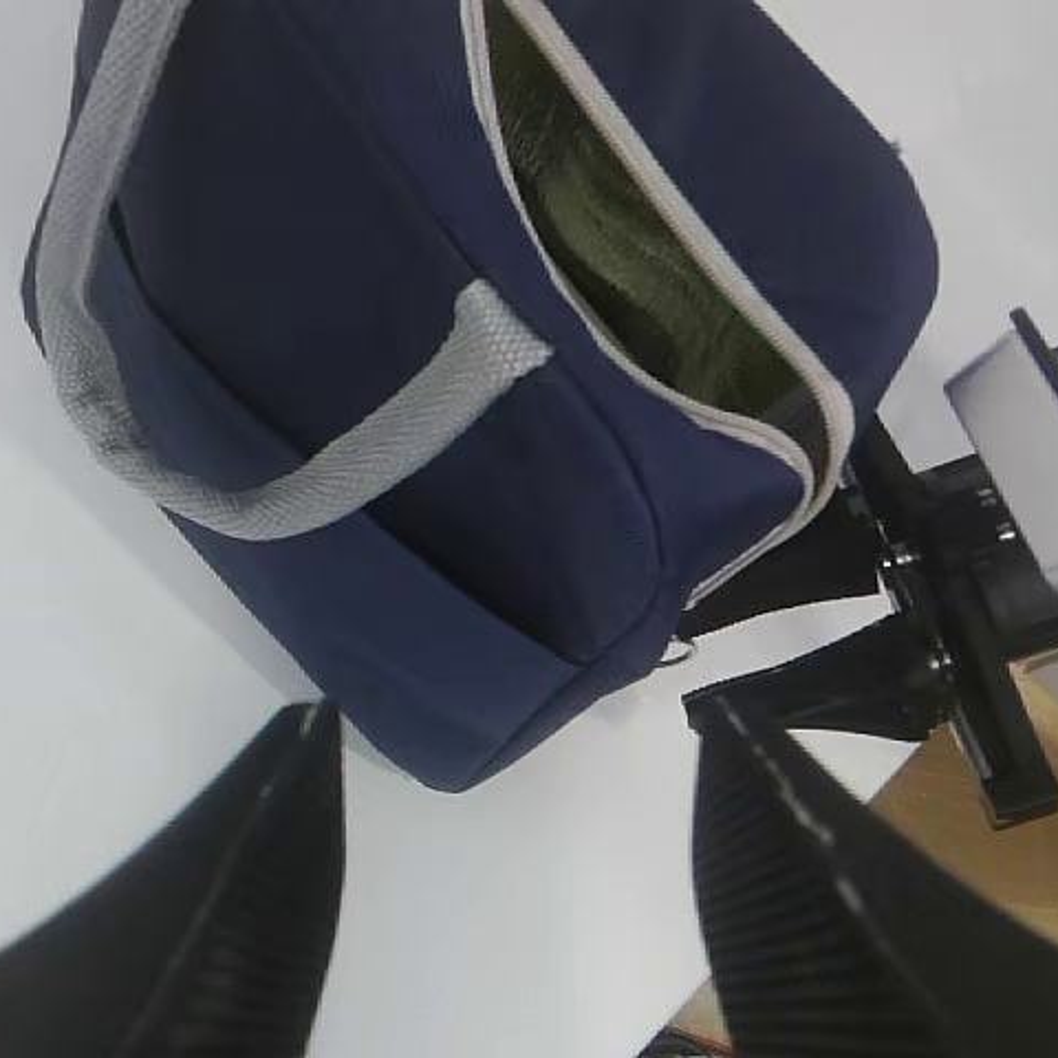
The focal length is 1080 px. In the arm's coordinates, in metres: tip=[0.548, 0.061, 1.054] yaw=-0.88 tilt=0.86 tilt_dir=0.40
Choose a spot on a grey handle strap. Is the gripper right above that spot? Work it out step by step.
Grey handle strap: at (490, 351)
Spot straight below the gripper: (252, 927)
Gap right in the image ~ 0.007 m
Gap up in the image ~ 0.081 m
Image right, in the arm's axes = (cos(yaw), sin(yaw)) = (cos(-0.88), sin(-0.88)) = (0.637, -0.771)
Image up, in the arm's axes = (-sin(yaw), cos(yaw)) = (0.771, 0.637)
Move = gap right * image right + gap up * image up = 0.007 * (0.637, -0.771) + 0.081 * (0.771, 0.637) = (0.067, 0.046) m
Goal = tip + move = (0.548, 0.061) + (0.067, 0.046) = (0.615, 0.107) m
Length of the move = sqrt(0.067**2 + 0.046**2) = 0.081 m
Lined up (within 0.02 m)? 0.081 >= 0.02, so no
